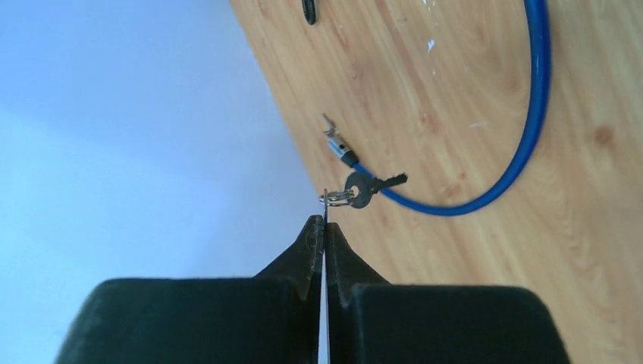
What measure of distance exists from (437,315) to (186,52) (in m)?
0.81

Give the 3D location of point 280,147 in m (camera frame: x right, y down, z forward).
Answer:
(-0.110, -0.088, 0.766)

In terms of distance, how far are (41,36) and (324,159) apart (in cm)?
57.7

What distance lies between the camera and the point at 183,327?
0.03 metres

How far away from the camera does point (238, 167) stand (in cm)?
72.2

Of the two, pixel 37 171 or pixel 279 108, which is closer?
pixel 37 171

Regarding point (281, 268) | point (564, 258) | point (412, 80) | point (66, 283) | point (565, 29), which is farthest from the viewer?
point (66, 283)

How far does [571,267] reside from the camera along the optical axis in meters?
0.30

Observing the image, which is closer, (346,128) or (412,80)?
(412,80)

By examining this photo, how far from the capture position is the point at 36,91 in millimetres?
594

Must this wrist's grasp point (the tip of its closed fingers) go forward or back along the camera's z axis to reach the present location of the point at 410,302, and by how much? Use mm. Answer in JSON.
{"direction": "back", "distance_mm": 116}

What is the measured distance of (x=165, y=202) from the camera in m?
0.66

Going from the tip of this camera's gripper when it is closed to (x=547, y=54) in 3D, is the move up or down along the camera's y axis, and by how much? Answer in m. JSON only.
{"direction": "up", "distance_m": 0.116}

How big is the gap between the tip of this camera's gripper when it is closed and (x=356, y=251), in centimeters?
57.7

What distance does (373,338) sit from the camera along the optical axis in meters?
0.03

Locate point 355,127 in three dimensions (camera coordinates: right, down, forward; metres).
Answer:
(0.044, -0.090, 0.515)

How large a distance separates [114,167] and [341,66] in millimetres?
479

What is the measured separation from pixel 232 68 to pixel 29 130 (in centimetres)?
39.6

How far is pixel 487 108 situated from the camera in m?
0.31

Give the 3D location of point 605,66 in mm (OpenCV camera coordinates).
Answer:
(188, -81, 219)

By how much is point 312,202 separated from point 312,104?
259mm

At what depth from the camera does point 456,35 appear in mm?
302

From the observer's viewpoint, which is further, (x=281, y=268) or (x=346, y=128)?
(x=346, y=128)

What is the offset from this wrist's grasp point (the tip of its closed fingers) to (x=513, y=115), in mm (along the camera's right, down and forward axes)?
(166, -80, 139)

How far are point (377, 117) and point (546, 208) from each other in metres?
0.24

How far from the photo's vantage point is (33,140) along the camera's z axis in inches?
22.97

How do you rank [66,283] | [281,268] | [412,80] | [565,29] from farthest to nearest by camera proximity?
[66,283]
[412,80]
[565,29]
[281,268]
